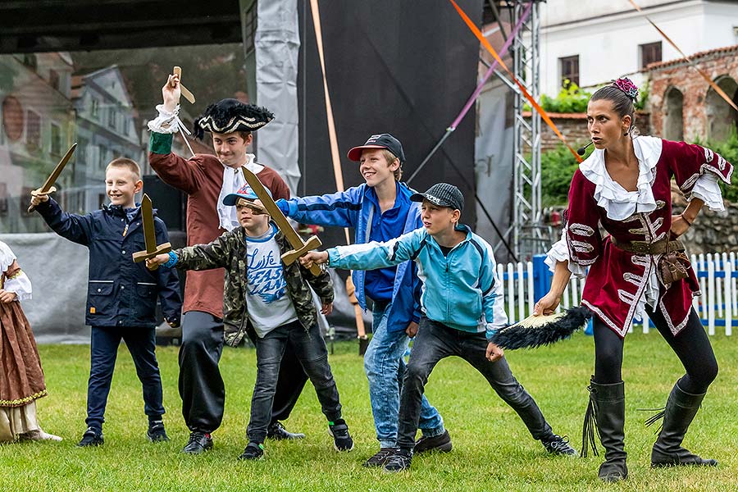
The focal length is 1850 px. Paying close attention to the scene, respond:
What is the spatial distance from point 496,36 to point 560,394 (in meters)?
12.8

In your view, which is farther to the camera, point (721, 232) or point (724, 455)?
point (721, 232)

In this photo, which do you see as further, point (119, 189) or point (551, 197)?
point (551, 197)

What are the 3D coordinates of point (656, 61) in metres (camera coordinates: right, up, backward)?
(10.20, 6.56, -65.64)

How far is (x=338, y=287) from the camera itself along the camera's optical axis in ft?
69.0

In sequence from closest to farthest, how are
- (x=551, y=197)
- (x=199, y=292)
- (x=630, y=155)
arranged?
(x=630, y=155) → (x=199, y=292) → (x=551, y=197)

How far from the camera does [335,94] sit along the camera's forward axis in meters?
21.9

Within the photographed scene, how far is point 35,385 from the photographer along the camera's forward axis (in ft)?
36.0

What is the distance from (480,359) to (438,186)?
2.98 ft

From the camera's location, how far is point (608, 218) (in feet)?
26.9

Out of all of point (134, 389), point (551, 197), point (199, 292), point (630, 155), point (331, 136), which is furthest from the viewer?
point (551, 197)

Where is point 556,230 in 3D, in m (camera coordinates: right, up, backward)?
(3.44, 0.28, -33.93)

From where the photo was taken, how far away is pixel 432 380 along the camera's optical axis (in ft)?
50.2

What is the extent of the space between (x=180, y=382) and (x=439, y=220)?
1.90 meters

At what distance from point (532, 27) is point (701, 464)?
58.1 feet

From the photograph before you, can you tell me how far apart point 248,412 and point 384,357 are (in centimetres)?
315

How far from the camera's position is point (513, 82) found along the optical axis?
85.1 ft

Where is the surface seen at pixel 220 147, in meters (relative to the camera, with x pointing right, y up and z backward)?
(-0.81, 0.54, -10.11)

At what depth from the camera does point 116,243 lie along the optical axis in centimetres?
1082

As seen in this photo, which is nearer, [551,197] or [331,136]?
[331,136]

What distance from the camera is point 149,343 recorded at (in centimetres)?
1104

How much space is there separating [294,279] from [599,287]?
6.60 ft

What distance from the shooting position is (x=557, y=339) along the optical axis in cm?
838
